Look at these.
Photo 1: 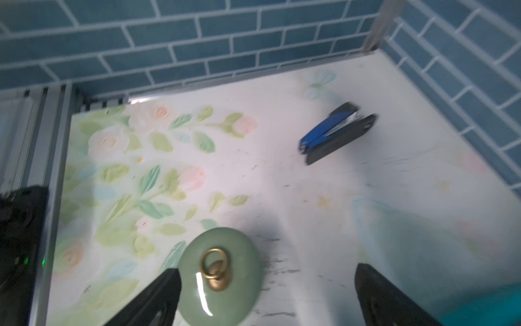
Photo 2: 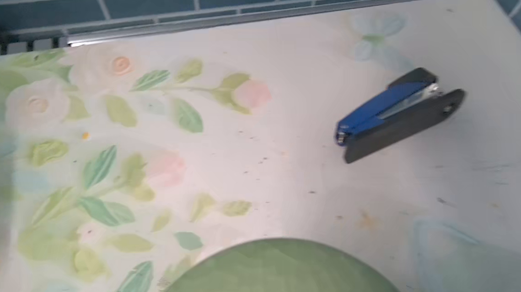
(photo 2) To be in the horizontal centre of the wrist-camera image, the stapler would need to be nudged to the left.
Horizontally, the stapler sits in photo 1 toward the right.
